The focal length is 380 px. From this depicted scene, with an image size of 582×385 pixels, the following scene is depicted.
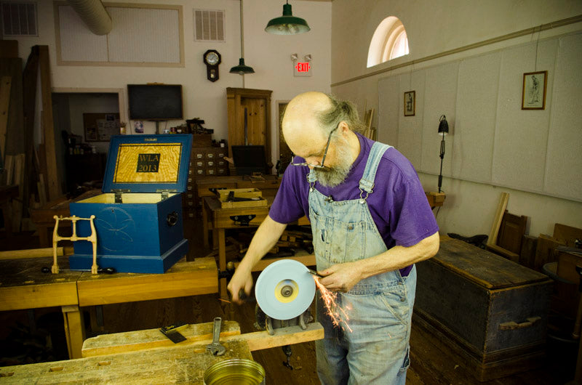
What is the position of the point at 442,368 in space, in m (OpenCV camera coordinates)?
(1.07, 1.25, 2.70)

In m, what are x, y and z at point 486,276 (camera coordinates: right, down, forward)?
(1.37, 0.59, 2.68)

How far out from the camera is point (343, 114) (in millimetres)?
1402

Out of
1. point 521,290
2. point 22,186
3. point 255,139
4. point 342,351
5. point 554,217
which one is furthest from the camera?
point 255,139

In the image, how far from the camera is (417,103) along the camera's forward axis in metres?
5.32

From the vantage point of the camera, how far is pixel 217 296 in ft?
12.8

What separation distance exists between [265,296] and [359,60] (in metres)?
6.65

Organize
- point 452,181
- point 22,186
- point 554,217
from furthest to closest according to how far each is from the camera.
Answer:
point 22,186 > point 452,181 > point 554,217

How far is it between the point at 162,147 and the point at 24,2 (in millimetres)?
7552

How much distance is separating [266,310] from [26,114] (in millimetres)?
7885

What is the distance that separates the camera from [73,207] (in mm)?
1855

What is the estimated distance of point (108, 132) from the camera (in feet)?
33.0

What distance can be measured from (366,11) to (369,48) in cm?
72

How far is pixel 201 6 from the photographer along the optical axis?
796cm

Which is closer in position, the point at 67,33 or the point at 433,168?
the point at 433,168

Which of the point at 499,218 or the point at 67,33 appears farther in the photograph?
the point at 67,33

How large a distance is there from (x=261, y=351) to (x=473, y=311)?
1.60m

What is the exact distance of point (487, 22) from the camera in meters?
4.12

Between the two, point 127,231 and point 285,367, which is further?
point 285,367

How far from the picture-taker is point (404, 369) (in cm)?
152

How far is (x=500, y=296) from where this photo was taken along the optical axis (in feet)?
8.26

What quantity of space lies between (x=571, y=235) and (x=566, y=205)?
0.92 feet

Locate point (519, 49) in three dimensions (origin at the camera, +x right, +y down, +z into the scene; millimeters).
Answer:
(2233, -1402, 3721)
